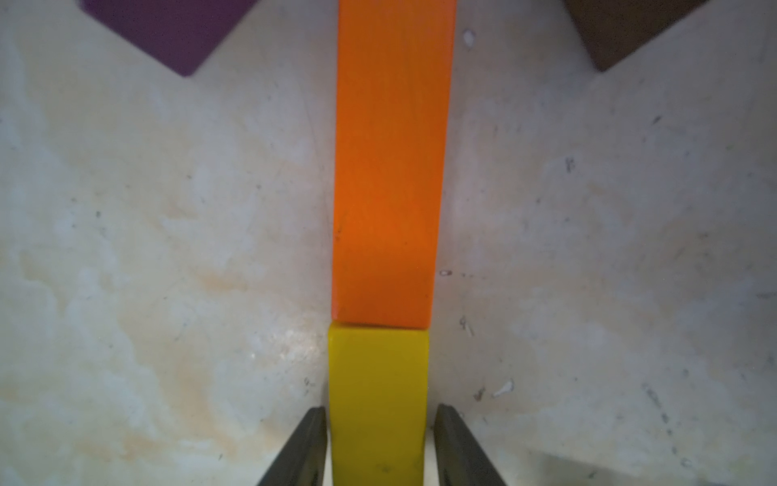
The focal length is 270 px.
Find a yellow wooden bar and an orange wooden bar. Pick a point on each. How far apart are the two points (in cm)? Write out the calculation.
Yellow wooden bar: at (378, 358), depth ≈ 7.8 cm
Orange wooden bar: at (395, 41), depth ≈ 6.7 cm
Offset in the image plane ≈ 7.6 cm
Depth offset = 7.8 − 6.7 = 1.1 cm
Distance = √(offset in the image plane² + depth offset²) = √(7.6² + 1.1²) = 7.7 cm
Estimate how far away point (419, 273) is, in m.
0.075
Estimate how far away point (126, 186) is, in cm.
9.0
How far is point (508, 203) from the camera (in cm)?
8.4
